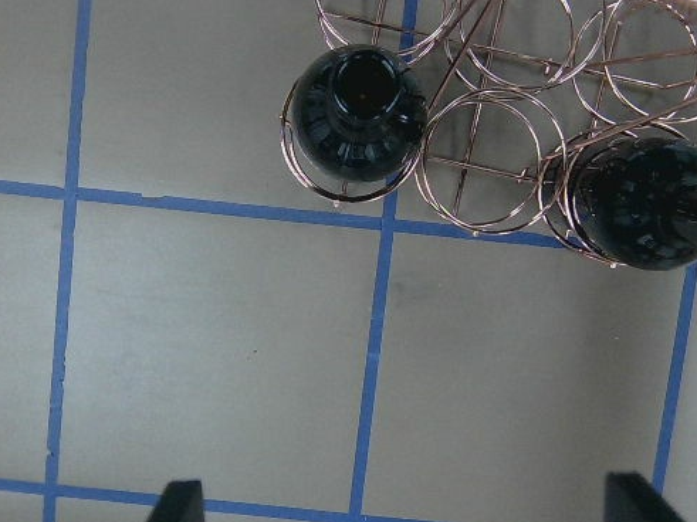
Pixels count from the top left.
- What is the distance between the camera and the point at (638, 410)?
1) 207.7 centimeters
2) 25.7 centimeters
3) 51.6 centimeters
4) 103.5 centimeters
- 3) 51.6 centimeters
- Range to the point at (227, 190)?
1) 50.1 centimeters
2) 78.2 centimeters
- 1) 50.1 centimeters
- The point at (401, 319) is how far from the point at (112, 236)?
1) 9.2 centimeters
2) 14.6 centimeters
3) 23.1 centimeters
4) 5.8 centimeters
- 3) 23.1 centimeters
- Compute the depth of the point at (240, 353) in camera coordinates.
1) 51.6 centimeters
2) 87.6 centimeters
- 1) 51.6 centimeters
